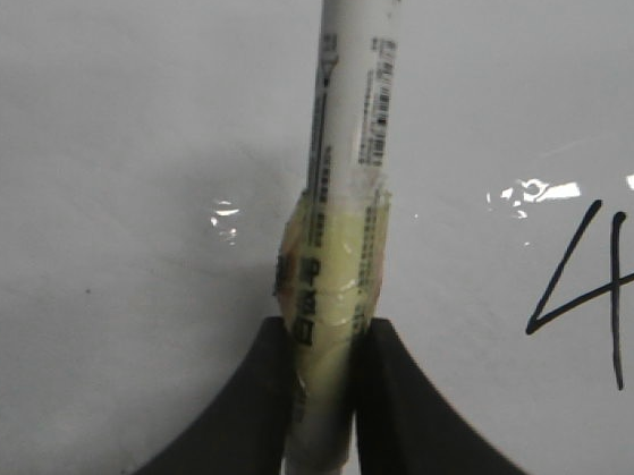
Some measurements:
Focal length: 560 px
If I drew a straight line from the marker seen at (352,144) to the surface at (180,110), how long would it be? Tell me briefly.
Close to 7.8 cm.
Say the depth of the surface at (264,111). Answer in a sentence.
The depth is 16.4 cm.
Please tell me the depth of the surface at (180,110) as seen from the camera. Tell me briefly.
About 15.8 cm.
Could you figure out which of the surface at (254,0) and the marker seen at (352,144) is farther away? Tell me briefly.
The surface at (254,0), I'd say.
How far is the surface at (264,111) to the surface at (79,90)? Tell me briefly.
approx 5.0 cm
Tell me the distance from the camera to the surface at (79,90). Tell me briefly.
15.1 cm.
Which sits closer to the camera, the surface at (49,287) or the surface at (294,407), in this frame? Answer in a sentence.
That would be the surface at (294,407).
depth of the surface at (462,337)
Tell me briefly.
Close to 18.6 cm.
